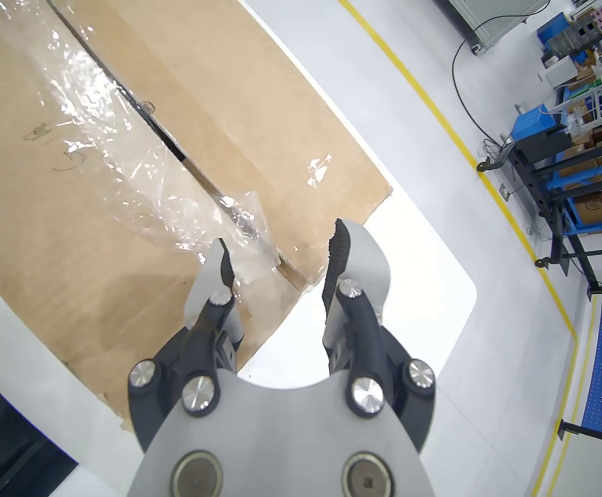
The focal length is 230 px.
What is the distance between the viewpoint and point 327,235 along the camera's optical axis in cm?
16.7

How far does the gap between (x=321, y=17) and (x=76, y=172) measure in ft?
6.076

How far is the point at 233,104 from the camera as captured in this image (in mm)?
156

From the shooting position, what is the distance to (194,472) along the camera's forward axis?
1.70 inches

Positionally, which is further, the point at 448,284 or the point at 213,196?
the point at 448,284

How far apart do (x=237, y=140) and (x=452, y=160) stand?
1.856 metres

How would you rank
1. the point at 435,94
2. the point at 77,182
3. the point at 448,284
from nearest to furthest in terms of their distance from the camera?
1. the point at 77,182
2. the point at 448,284
3. the point at 435,94

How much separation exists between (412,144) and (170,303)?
5.414 feet

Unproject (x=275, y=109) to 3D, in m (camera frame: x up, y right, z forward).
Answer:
(0.098, -0.012, 0.167)

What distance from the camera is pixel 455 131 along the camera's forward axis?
1.596 m

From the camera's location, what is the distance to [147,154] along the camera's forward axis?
134 millimetres

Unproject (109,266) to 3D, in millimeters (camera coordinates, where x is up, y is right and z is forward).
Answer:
(-15, -100, 120)

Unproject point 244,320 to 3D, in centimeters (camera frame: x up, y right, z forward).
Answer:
(-5.1, -3.0, 14.1)

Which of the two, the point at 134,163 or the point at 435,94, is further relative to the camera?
the point at 435,94

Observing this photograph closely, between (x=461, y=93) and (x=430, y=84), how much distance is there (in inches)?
15.74

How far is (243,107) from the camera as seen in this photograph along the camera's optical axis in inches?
6.23

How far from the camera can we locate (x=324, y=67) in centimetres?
125.6

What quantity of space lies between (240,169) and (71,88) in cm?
11.0

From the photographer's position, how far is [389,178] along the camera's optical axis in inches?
16.13

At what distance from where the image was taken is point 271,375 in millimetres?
294

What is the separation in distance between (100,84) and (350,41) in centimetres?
179.6

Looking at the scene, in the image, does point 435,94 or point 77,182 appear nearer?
point 77,182

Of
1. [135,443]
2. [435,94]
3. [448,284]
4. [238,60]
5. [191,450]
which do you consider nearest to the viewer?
[191,450]
